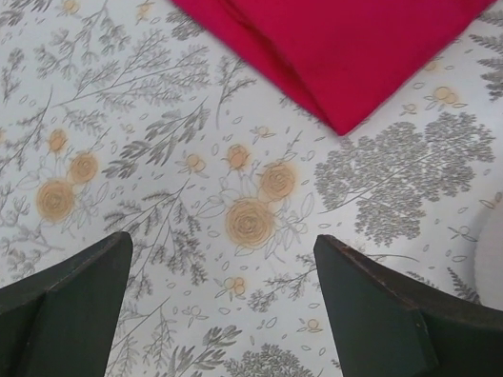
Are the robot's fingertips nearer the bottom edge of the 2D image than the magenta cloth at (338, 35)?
yes
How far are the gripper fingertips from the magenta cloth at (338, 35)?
8.2in
